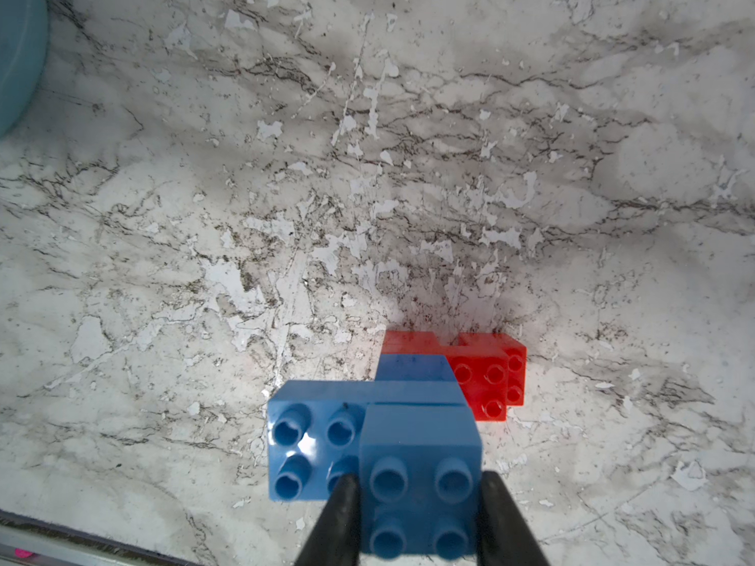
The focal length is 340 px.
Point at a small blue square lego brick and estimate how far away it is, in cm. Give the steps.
Pixel: (412, 368)
Edges: (378, 367), (451, 368)
Span in pixels = √((451 − 378)² + (368 − 367)²) = 73 px
Physical span ≈ 3.0 cm
Depth = focal length × physical span / span in pixels = 340 × 3.0 / 73 = 14.0 cm
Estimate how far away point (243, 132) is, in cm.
20.7
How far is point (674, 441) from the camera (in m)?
0.23
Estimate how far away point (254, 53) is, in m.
0.20
